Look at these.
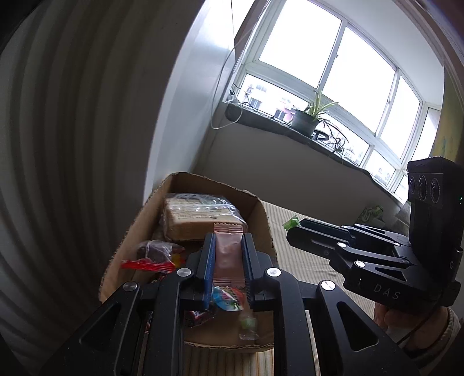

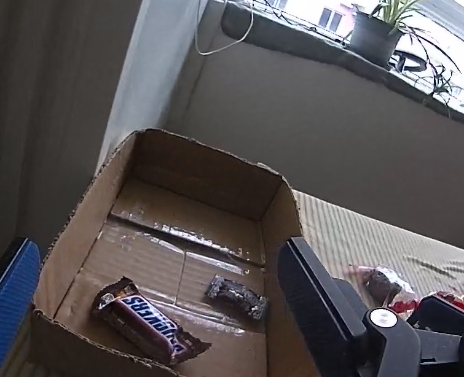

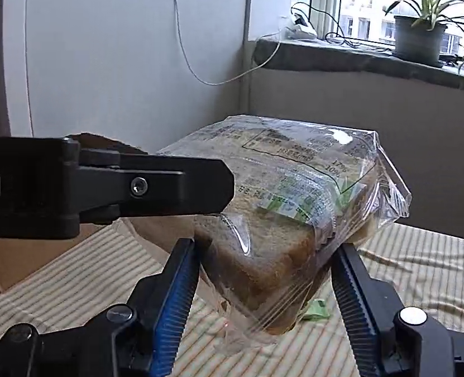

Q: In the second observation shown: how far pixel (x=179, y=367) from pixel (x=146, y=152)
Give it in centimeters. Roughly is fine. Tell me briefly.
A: Approximately 22 cm.
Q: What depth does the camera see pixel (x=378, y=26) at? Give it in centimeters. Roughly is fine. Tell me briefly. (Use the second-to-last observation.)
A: Depth: 85 cm.
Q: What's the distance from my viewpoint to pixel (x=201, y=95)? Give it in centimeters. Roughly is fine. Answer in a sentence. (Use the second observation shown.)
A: Its depth is about 87 cm.
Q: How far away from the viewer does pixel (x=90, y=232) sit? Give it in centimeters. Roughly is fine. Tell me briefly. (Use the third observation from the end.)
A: About 23 cm from the camera.
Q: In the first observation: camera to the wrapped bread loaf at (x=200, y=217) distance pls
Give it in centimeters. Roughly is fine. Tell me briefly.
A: About 23 cm.
